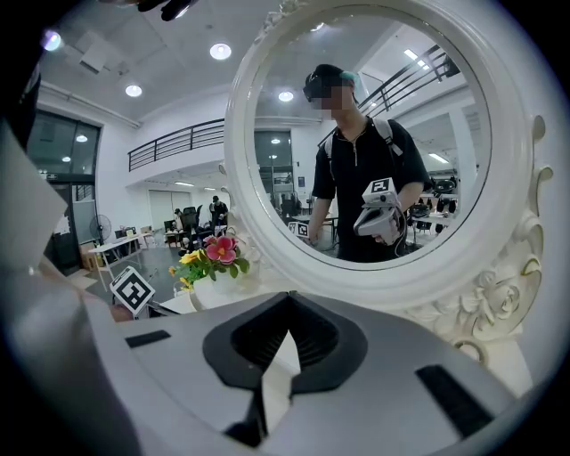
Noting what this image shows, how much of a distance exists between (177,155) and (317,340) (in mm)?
4842

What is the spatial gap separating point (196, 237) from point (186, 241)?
170 millimetres

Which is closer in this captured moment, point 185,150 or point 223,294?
point 223,294

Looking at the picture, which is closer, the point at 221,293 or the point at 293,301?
the point at 293,301

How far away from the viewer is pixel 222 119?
299.0 centimetres

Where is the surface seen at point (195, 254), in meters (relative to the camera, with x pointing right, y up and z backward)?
(-0.329, -0.098, -0.416)

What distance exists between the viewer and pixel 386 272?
0.158 metres

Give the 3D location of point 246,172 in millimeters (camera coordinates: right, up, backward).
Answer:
(-100, 127, -296)

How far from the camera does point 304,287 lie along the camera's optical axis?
0.722ft

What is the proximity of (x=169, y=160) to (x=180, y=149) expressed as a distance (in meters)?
0.472

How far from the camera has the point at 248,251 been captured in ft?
1.038

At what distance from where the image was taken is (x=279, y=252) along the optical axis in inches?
9.52

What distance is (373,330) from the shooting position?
0.048 meters

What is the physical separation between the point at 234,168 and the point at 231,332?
0.318 metres

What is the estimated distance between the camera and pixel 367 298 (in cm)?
15.9

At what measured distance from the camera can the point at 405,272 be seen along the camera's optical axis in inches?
5.43
